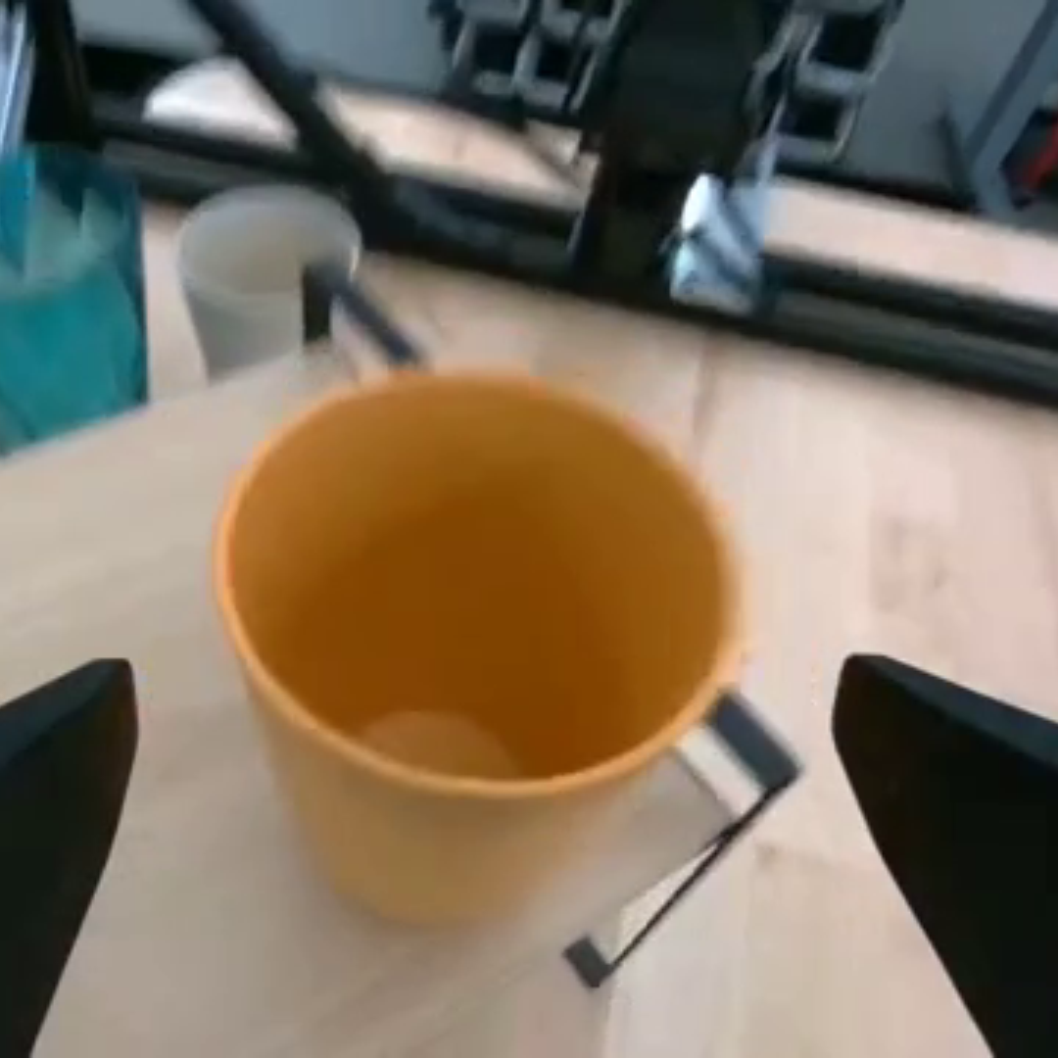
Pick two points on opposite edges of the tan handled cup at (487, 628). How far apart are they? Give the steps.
Physical size: about 7.6 cm
Opposite edges: (257, 708), (726, 546)
Size in pixels = sqrt((726 - 257)^2 + (708 - 546)^2) = 496 px
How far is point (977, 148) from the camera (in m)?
2.180
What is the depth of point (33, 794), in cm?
8.2
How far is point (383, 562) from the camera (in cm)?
19.1
